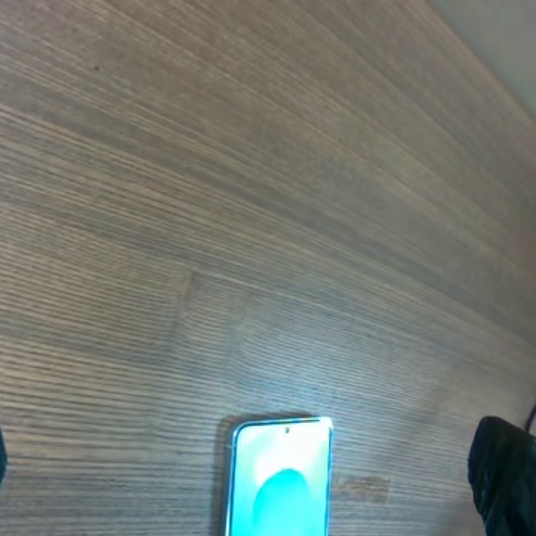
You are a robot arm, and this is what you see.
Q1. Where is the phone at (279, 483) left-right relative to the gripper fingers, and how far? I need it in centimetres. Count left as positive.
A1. -1.9

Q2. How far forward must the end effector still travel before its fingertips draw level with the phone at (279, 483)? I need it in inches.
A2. 4.4

